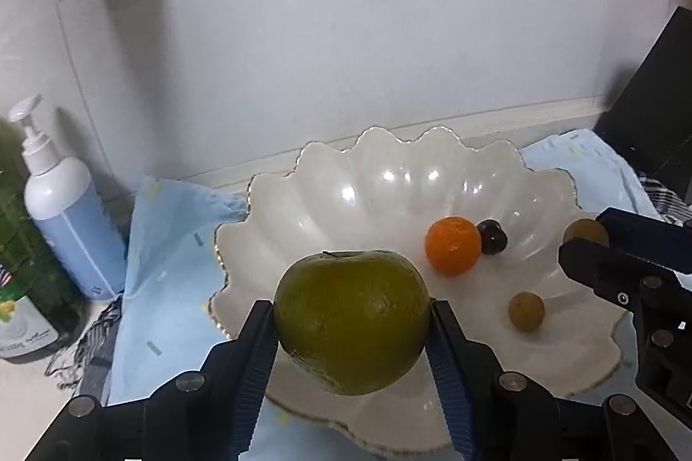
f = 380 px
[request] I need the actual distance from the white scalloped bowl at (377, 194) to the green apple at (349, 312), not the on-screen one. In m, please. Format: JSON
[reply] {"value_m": 0.254}
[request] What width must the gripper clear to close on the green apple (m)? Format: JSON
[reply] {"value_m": 0.042}
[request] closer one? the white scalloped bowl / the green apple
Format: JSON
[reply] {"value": "green apple"}
